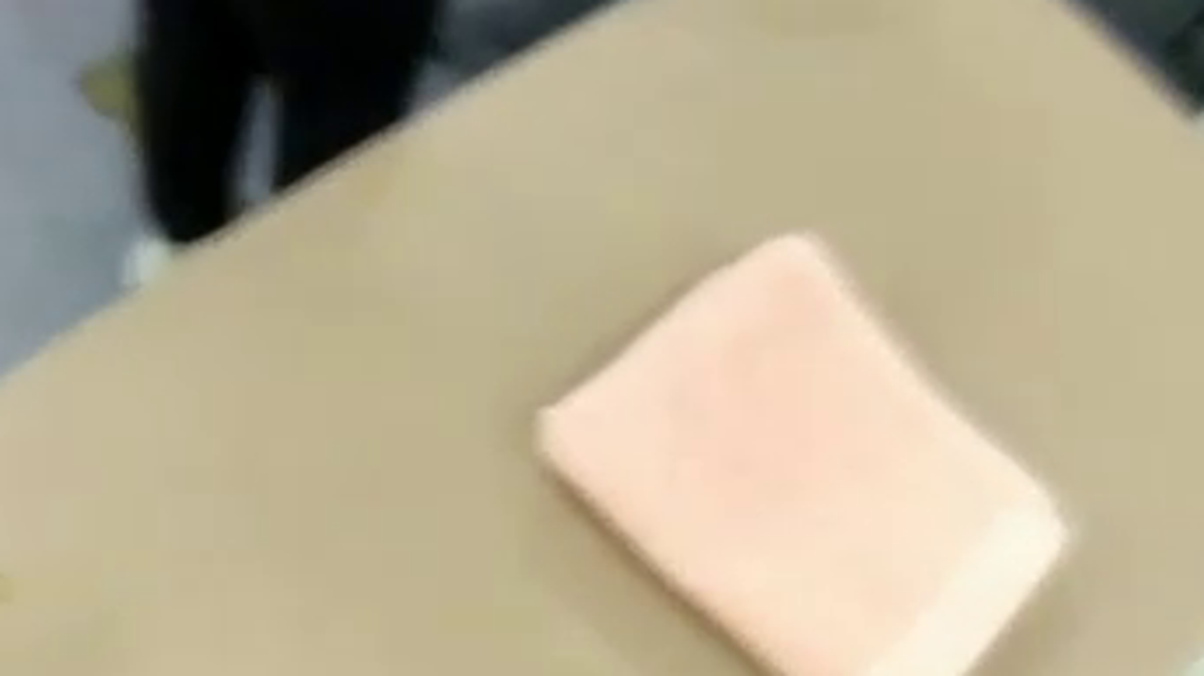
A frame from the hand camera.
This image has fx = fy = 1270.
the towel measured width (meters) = 0.249
